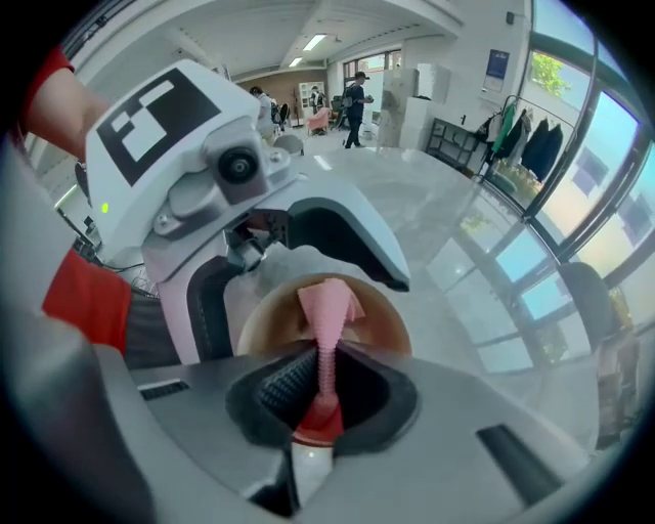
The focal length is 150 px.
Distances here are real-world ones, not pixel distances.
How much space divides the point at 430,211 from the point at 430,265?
0.130 metres

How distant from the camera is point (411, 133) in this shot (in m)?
2.172

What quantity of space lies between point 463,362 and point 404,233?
0.667 feet

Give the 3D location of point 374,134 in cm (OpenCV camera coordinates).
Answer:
(111.9, -339.4, 326.5)

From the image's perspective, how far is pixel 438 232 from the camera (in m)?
0.239

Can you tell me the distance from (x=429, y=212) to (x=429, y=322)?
21.2cm

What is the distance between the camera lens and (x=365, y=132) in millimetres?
3279

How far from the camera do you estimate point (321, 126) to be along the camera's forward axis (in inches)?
139.44

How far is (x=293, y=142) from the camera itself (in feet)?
5.632

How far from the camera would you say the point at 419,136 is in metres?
2.076

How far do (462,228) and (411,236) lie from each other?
0.123 meters

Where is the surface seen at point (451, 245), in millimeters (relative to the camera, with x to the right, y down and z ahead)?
(207, -34, 226)

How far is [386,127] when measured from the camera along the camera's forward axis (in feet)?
8.067

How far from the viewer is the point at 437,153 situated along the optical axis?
2104mm

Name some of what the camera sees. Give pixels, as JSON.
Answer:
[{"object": "cloth", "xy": [330, 302]}]
